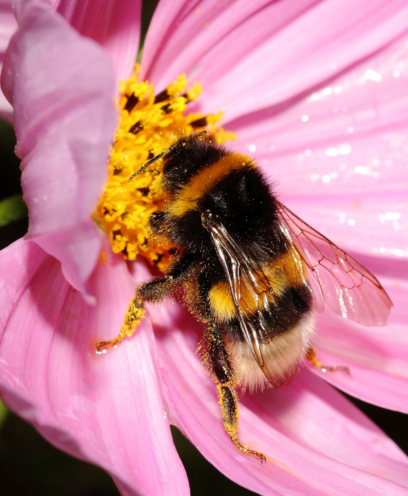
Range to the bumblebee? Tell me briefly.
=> Relative to the camera, the bumblebee sits at a depth of 6.0 cm.
